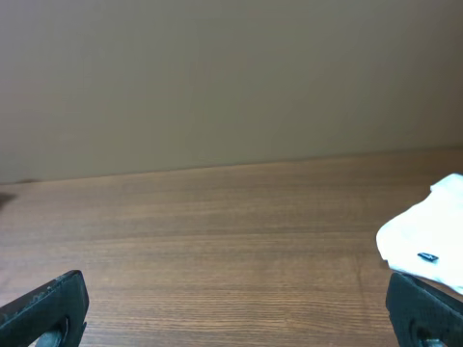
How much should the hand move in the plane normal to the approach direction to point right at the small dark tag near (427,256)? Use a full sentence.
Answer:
The sideways and vertical offset from the gripper's axis to the small dark tag near (427,256) is 7.8in to the right and 6.0in down.
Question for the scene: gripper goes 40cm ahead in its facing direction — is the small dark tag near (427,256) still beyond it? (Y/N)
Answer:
N
